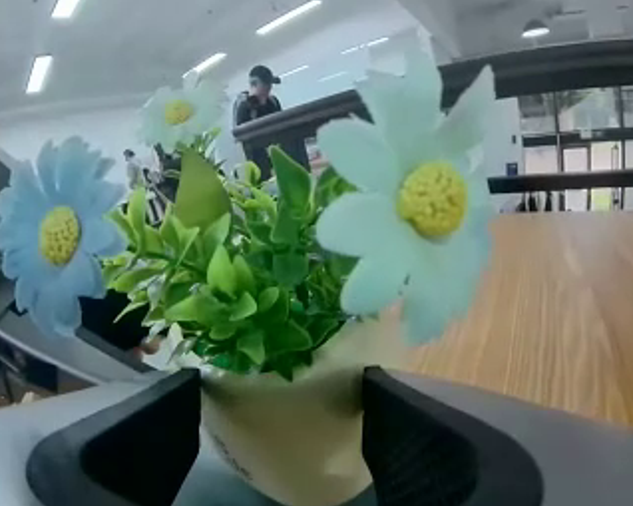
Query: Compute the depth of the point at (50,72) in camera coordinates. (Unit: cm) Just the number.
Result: 366.6
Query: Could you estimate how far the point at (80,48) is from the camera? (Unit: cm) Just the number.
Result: 353.6
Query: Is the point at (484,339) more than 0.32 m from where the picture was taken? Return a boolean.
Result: false
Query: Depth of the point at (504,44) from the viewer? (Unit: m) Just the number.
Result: 4.732
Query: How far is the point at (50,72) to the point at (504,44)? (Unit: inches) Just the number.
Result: 344.1
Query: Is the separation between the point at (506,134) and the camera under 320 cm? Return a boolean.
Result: false
